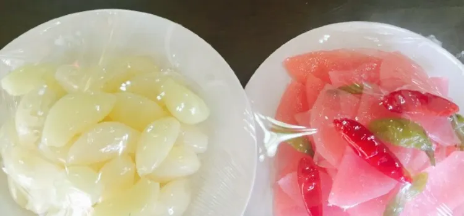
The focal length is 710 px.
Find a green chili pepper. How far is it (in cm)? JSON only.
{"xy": [403, 134], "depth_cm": 31.4}
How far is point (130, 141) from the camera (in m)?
0.311
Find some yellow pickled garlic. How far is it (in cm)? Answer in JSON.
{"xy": [75, 116], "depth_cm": 30.5}
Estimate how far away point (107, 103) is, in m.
0.310
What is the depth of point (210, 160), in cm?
33.4
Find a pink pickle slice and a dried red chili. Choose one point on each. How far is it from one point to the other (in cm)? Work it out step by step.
Pink pickle slice: at (325, 63), depth ≈ 34.4 cm
Dried red chili: at (419, 103), depth ≈ 32.0 cm
Offset in the image plane ≈ 4.4 cm
Depth offset = 34.4 - 32.0 = 2.4 cm
Straight-line distance = √(offset in the image plane² + depth offset²) = √(4.4² + 2.4²) = 5.0 cm
